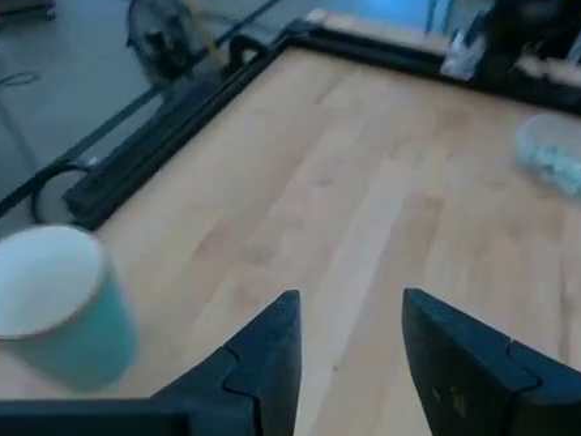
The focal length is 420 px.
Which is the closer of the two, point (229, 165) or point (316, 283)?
point (316, 283)
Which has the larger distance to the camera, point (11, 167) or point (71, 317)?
point (11, 167)
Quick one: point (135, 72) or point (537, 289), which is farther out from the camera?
point (135, 72)
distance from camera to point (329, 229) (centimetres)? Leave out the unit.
48.9
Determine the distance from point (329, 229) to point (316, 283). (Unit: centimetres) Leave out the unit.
7.8
